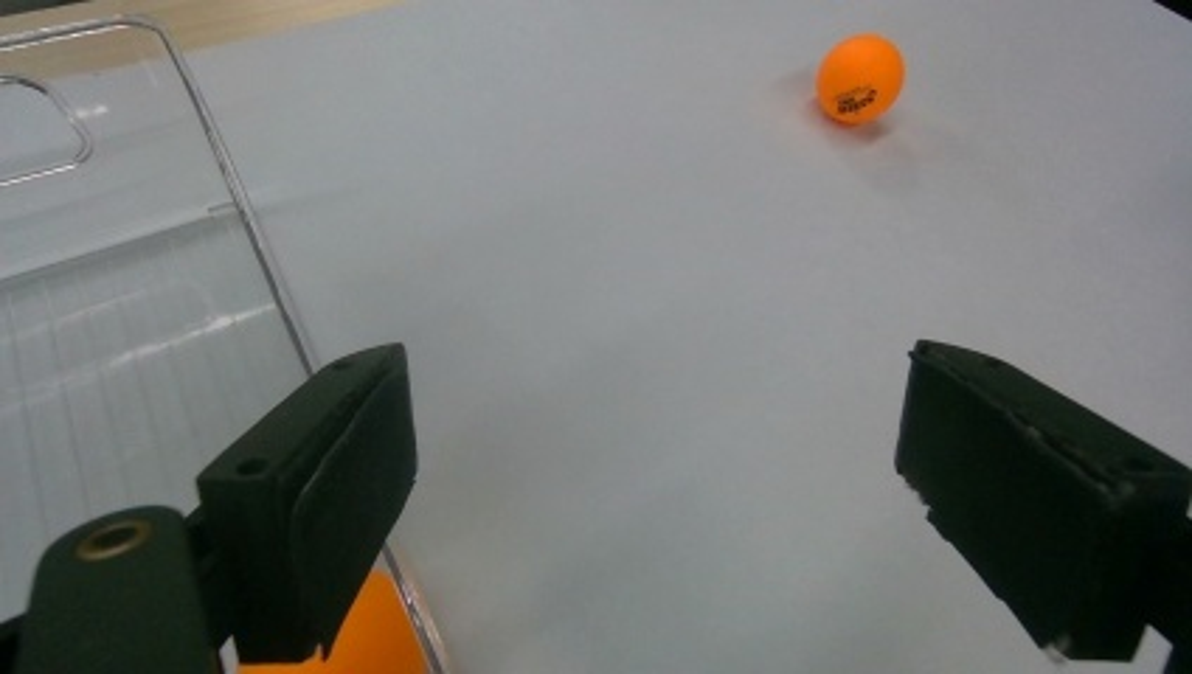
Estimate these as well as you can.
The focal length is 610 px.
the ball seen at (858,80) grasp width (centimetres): 3.9
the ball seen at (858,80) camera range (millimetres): 282
